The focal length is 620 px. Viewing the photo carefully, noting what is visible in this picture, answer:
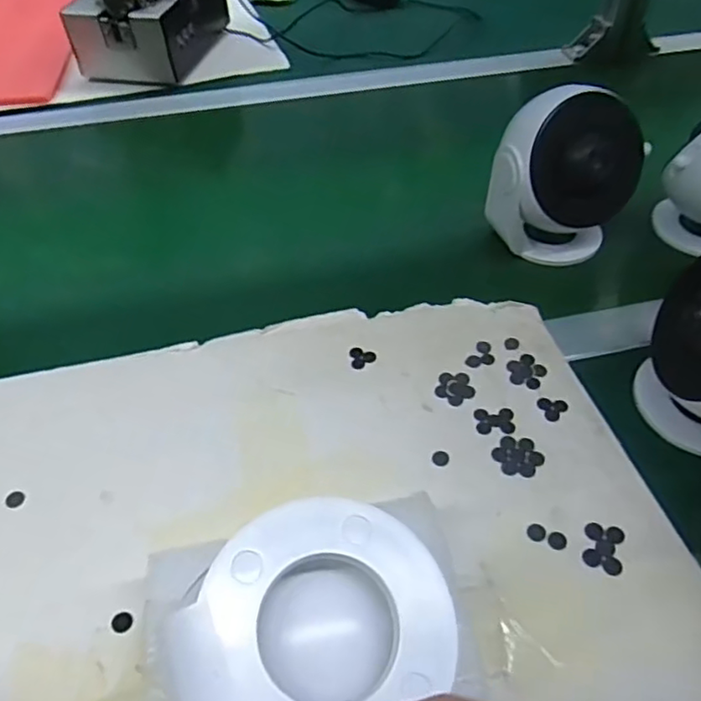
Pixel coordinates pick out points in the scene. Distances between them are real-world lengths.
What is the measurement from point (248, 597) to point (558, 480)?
23.2cm

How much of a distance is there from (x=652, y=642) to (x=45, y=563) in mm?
323

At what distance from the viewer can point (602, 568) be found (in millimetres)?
336

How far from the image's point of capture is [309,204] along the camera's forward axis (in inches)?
61.07

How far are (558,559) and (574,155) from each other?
0.296m

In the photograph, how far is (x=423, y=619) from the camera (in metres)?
0.210

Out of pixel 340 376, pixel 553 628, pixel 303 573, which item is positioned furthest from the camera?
pixel 340 376

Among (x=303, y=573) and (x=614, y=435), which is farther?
(x=614, y=435)

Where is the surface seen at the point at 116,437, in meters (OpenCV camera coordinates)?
(-0.149, 0.055, 0.398)

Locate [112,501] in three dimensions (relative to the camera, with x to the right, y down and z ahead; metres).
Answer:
(-0.141, 0.089, 0.369)

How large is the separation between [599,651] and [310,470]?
18.1 cm

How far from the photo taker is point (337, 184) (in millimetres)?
1532

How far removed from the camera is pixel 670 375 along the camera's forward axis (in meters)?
0.369

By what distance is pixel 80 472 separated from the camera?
38.2cm

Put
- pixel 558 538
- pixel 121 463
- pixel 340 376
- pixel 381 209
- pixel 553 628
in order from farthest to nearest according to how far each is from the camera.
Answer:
1. pixel 381 209
2. pixel 340 376
3. pixel 121 463
4. pixel 558 538
5. pixel 553 628

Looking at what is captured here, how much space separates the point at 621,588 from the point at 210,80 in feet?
2.285

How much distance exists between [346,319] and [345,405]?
0.074m

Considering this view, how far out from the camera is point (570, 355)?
0.438 metres

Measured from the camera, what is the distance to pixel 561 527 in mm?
353

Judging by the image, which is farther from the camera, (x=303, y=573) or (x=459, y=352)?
(x=459, y=352)

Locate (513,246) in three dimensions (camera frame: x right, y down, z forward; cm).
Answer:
(13.5, -8.6, 51.6)

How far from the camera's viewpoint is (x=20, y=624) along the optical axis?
32.3 cm
